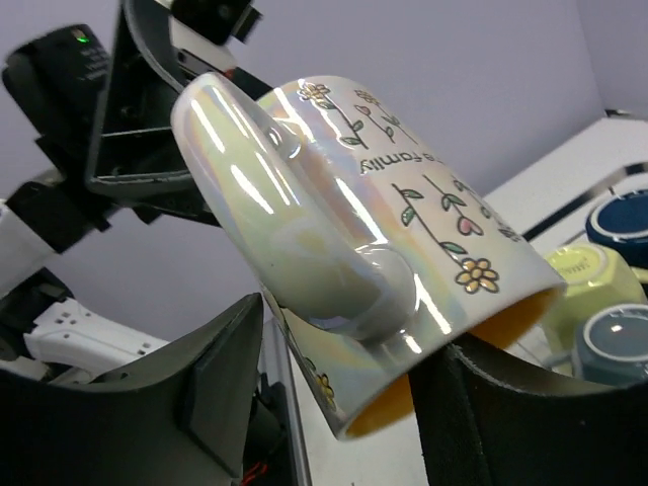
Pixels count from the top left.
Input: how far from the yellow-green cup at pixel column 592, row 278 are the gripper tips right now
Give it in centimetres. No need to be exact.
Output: ~23 centimeters
